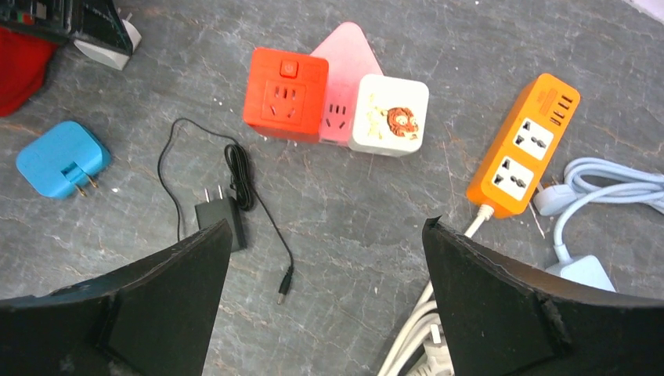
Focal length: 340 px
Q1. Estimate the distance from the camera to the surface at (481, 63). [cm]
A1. 38.9 centimetres

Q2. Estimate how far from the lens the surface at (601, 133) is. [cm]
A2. 38.2 centimetres

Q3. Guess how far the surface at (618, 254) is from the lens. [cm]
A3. 35.3 centimetres

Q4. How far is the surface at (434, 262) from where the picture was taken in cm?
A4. 13.2 centimetres

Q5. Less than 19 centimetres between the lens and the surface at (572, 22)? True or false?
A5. false

